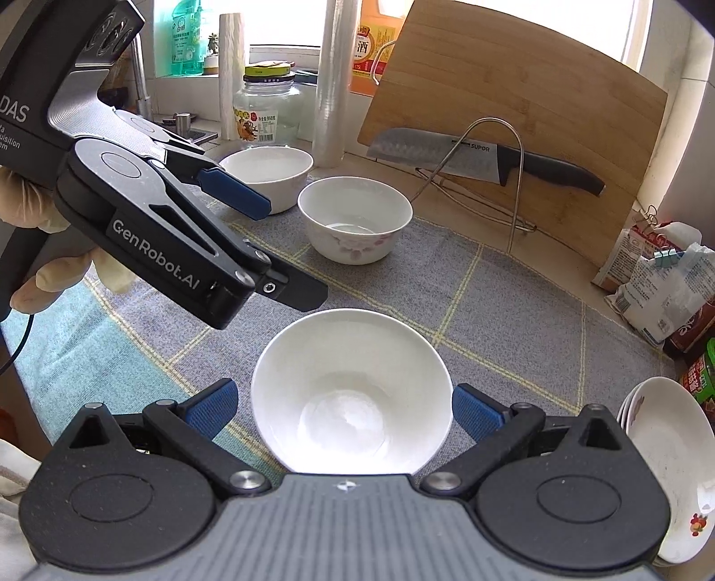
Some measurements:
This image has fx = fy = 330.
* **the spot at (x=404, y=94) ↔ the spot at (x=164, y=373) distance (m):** 0.409
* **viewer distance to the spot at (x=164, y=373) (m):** 0.219
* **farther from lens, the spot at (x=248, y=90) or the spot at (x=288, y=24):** spot at (x=288, y=24)
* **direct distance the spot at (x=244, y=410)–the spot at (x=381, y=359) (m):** 0.099
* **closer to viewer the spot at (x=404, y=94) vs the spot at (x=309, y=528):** spot at (x=309, y=528)
